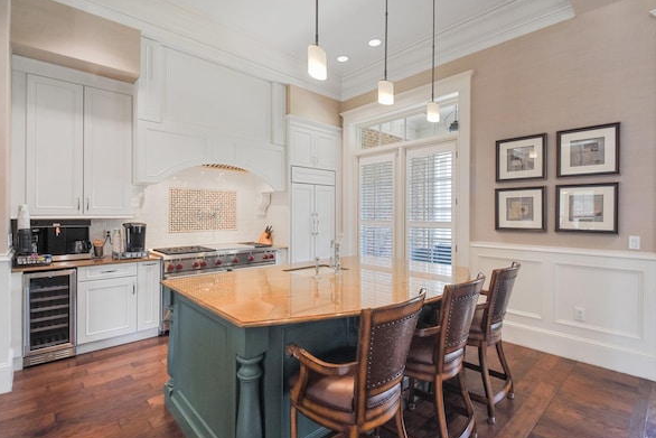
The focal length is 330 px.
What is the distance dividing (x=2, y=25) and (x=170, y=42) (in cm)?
143

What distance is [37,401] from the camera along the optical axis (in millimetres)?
2297

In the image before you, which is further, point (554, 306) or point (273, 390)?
point (554, 306)

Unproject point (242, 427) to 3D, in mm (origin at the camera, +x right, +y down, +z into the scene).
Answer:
(-396, 961, 1521)

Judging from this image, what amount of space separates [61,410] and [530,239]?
4255 mm

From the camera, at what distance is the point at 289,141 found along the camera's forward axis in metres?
4.70

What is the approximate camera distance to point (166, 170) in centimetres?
364

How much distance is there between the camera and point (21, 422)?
207 centimetres

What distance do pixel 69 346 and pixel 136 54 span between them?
114 inches

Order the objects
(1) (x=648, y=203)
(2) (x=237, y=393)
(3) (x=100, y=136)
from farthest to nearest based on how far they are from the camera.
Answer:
1. (3) (x=100, y=136)
2. (1) (x=648, y=203)
3. (2) (x=237, y=393)

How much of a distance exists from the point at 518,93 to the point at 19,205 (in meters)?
4.98

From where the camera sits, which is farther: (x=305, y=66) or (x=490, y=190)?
(x=305, y=66)

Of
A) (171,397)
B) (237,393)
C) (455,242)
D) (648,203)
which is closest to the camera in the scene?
(237,393)

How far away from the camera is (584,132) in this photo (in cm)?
313

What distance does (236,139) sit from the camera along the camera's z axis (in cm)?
420

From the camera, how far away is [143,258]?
3442 mm

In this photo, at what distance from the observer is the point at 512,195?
3574mm

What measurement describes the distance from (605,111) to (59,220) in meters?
5.33

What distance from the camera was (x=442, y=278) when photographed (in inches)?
96.4

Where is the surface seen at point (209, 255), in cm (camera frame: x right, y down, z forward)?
(-139, 43, 386)

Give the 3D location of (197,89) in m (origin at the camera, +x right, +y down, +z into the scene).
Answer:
(-1.54, -1.53, 3.84)

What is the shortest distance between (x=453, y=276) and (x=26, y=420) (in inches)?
121

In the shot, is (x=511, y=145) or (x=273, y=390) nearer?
(x=273, y=390)
